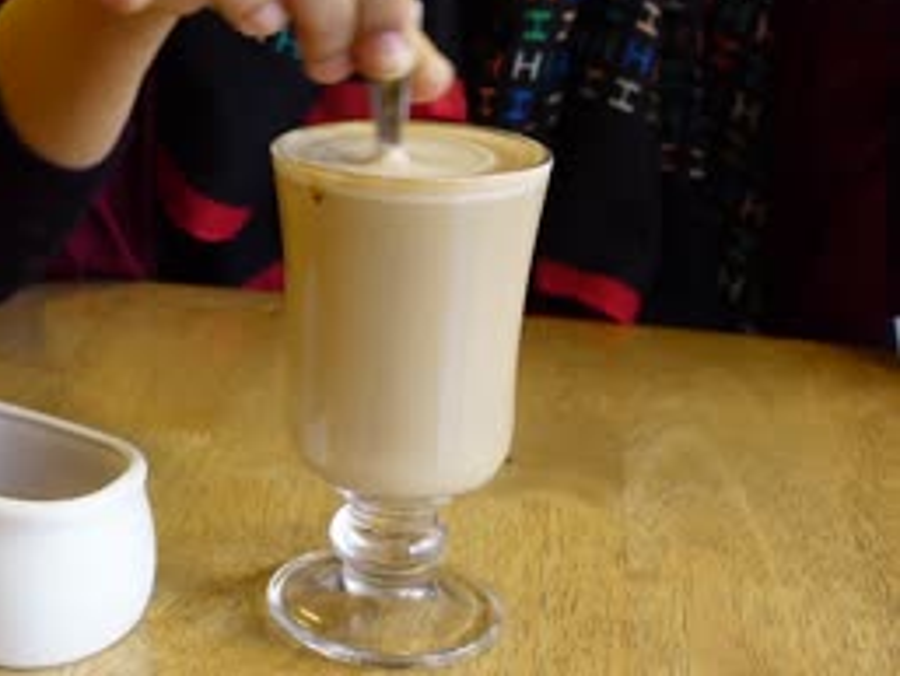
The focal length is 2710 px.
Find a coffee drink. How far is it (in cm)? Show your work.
Position in the image: (407, 299)
Opposite edges: (400, 495), (411, 124)
Apparent size = sqrt((411 - 400)**2 + (495 - 124)**2) = 371 px
True size ~ 10.1 cm
Distance from the camera = focal length * true size / apparent size = 2710 * 10.1 / 371 = 73.8 cm
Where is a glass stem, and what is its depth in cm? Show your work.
Position in the image: (390, 541)
Opposite edges: (330, 541), (442, 544)
Apparent size = sqrt((442 - 330)**2 + (544 - 541)**2) = 112 px
True size ~ 3.2 cm
Distance from the camera = focal length * true size / apparent size = 2710 * 3.2 / 112 = 77.4 cm
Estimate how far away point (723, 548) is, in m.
0.792
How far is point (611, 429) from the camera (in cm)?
88.1
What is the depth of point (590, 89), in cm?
104.7
